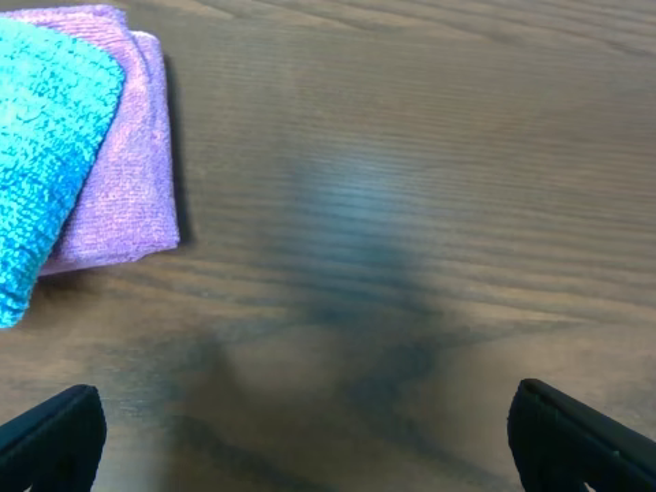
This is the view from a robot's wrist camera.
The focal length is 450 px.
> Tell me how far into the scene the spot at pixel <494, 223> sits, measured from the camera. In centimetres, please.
~21.8 cm
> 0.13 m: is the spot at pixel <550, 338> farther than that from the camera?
Yes
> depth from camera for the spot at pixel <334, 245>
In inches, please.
~7.9 in
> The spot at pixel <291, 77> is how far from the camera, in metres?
~0.246 m
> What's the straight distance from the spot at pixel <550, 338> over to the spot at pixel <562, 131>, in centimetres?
~12.3 cm
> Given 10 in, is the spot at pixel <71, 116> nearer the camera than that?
Yes
